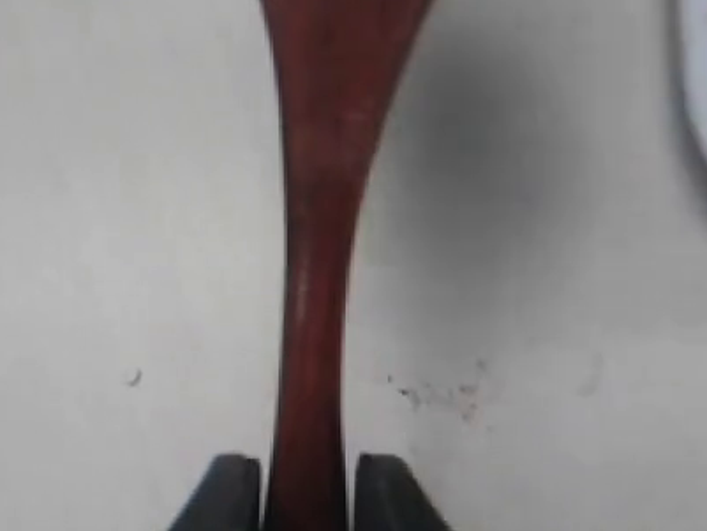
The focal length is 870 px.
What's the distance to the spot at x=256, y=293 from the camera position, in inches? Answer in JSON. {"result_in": 6.8}
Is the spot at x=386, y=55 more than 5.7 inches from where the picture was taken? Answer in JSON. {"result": false}
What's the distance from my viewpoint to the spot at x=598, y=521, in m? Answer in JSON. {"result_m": 0.177}
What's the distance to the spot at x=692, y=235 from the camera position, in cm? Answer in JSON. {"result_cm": 15.6}
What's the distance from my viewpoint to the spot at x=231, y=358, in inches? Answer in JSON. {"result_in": 7.0}
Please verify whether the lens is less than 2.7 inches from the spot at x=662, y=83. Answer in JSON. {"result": false}
